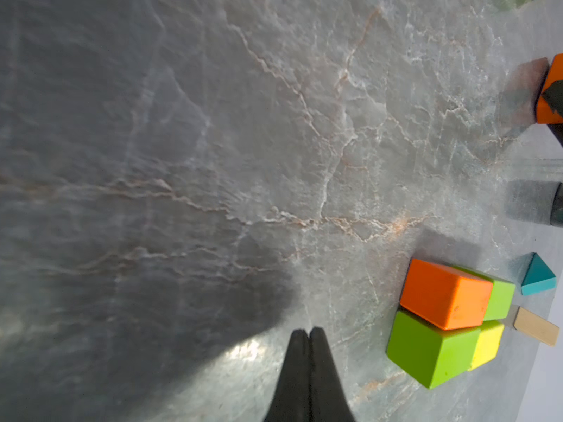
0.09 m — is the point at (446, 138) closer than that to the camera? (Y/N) N
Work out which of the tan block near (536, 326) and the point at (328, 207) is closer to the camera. The point at (328, 207)
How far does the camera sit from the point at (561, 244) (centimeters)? 42.2 cm
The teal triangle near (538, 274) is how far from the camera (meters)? 0.302 m
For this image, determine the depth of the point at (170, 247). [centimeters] 7.7 cm
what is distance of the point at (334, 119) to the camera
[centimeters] 9.9 cm
